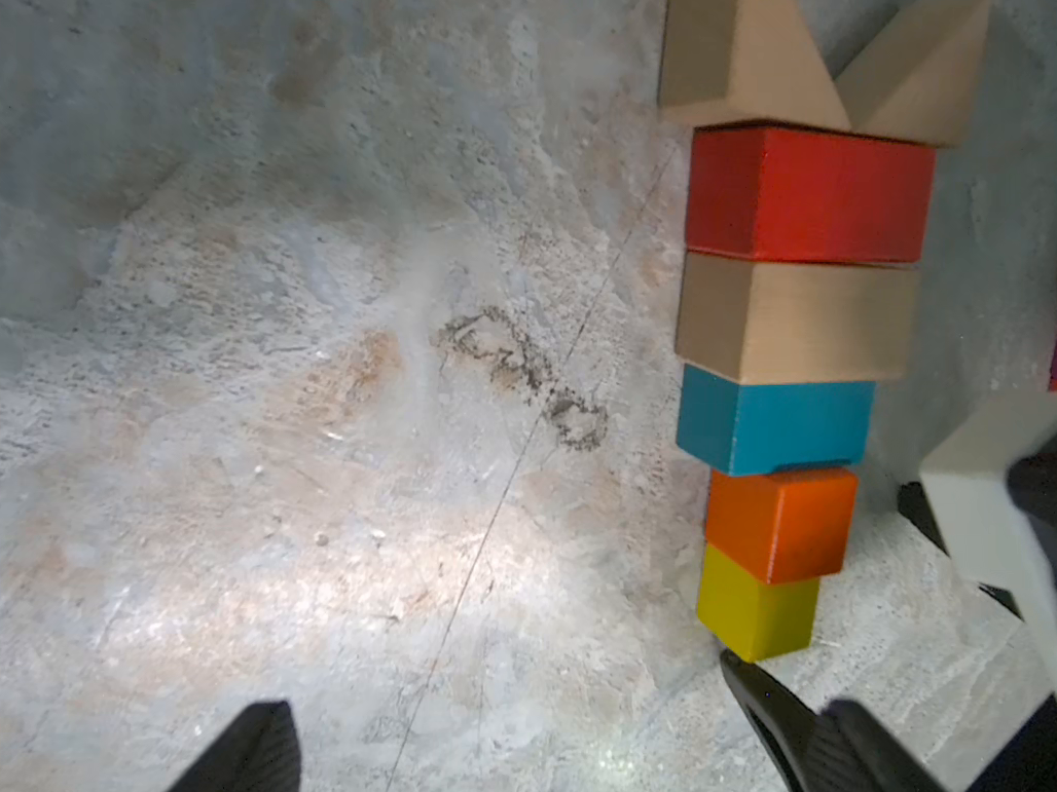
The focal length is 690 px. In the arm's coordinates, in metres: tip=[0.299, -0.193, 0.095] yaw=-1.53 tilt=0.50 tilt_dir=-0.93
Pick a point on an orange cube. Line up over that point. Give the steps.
Orange cube: at (782, 519)
Spot straight below the gripper: (405, 493)
Error right in the image ~ 0.097 m
Error up in the image ~ -0.013 m
Image right, in the arm's axes = (cos(yaw), sin(yaw)) = (cos(-1.53), sin(-1.53)) = (0.041, -0.999)
Image up, in the arm's axes = (-sin(yaw), cos(yaw)) = (0.999, 0.041)
Move = error right * image right + error up * image up = 0.097 * (0.041, -0.999) + (-0.013) * (0.999, 0.041) = (-0.009, -0.097) m
Goal = tip + move = (0.299, -0.193) + (-0.009, -0.097) = (0.290, -0.290) m
Length of the move = sqrt((-0.009)**2 + (-0.097)**2) = 0.097 m
Lined up before moving (within 0.02 m)? 0.097 >= 0.02, so no
